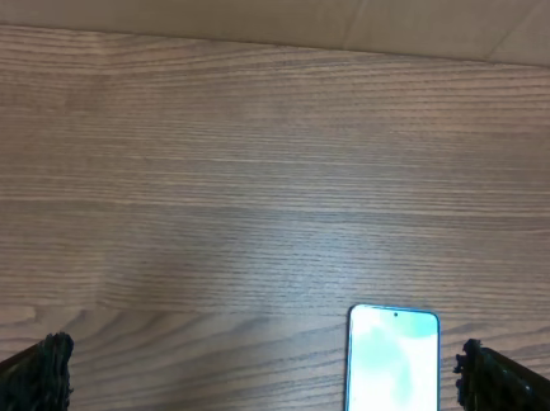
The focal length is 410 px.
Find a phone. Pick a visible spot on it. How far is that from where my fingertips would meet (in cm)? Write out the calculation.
Where the fingertips would meet: at (265, 364), depth ≈ 9.5 cm
Phone: at (393, 343), depth ≈ 33.6 cm
Forward = object depth - fingertip depth = 33.6 - 9.5 = 24.1 cm
Right of the fingertips ≈ 10.2 cm
Down from the fingertips ≈ 6.8 cm
Straight-line distance = √(forward² + right² + down²) = √(24.1² + 10.2² + 6.8²) = 27.0 cm
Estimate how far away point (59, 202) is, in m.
0.350
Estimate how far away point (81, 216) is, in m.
0.349
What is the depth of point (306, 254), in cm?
35.6
